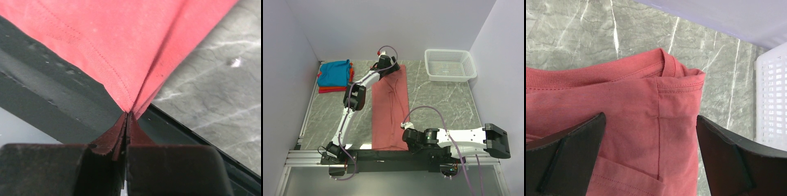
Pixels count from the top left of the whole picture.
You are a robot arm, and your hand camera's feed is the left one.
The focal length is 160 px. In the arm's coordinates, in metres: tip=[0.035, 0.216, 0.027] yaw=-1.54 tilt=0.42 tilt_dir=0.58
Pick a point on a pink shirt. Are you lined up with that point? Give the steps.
Pink shirt: pixel (101, 37)
Spot straight below the gripper: (132, 107)
Error right in the image: about -0.026 m
Error up in the image: about 0.067 m
Image right, in the arm's axes = (cos(yaw), sin(yaw)) = (cos(-1.54), sin(-1.54)) = (0.031, -1.000)
Image up, in the arm's axes = (-sin(yaw), cos(yaw)) = (1.000, 0.031)
Move = error right * image right + error up * image up = -0.026 * (0.031, -1.000) + 0.067 * (1.000, 0.031) = (0.066, 0.028) m
Target = tip + move = (0.035, 0.216) + (0.066, 0.028) = (0.101, 0.244) m
Distance to move = sqrt(0.066^2 + 0.028^2) = 0.072 m
Lined up (within 0.02 m)? 0.072 >= 0.02, so no
